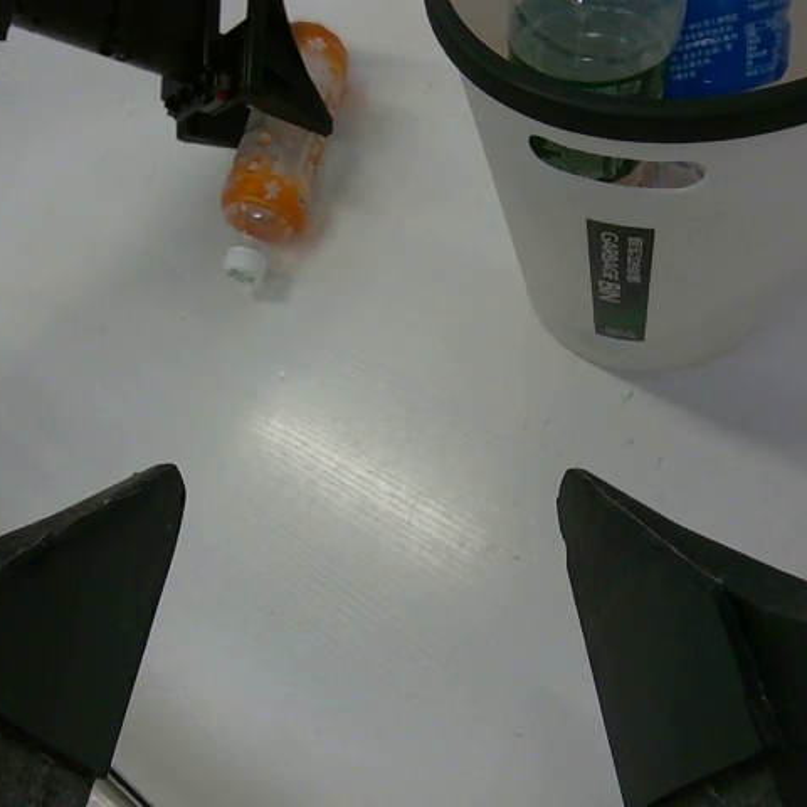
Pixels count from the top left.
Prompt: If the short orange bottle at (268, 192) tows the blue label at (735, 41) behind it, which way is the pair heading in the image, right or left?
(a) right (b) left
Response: b

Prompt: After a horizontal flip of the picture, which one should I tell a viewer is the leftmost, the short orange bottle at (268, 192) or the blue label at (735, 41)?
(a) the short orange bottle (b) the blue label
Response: b

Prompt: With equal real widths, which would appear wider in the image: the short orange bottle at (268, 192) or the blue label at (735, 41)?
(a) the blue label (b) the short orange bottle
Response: a

